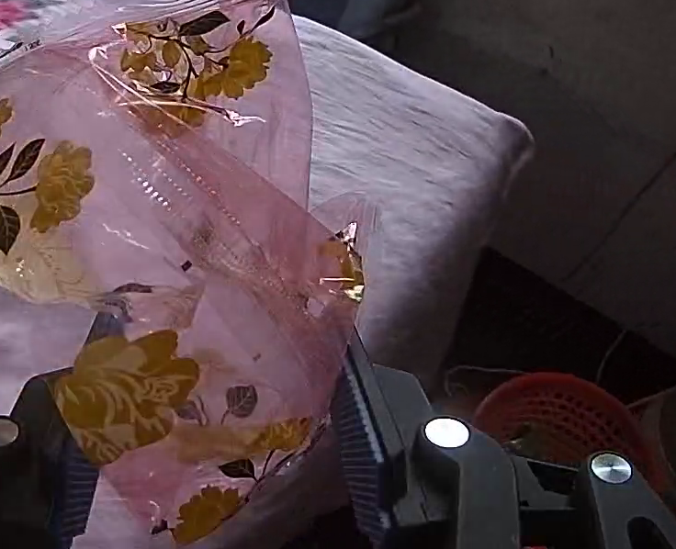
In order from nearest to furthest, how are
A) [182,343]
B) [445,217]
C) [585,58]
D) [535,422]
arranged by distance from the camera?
[182,343] → [445,217] → [535,422] → [585,58]

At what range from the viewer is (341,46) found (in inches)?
14.66

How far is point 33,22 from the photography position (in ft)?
1.106

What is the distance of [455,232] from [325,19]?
2.781 feet

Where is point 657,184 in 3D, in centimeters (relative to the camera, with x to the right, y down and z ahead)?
(65.8, -14.9, 101.1)

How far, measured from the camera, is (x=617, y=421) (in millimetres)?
481

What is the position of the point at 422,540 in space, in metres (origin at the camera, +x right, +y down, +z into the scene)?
(0.013, 0.038, 0.074)

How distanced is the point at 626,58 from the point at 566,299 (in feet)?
1.896

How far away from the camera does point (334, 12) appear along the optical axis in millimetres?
976

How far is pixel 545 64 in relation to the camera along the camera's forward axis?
3.290 feet

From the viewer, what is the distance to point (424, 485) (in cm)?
8.0

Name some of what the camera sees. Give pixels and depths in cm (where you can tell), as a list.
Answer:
- red basket [557, 407]: 51.0 cm
- wrapper [129, 228]

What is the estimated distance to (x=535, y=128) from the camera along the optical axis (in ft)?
3.577

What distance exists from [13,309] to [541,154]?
3.644ft

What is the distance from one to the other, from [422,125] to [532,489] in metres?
0.278

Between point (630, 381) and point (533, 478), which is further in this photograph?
point (630, 381)

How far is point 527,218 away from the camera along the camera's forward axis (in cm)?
121.6

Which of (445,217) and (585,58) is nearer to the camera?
(445,217)
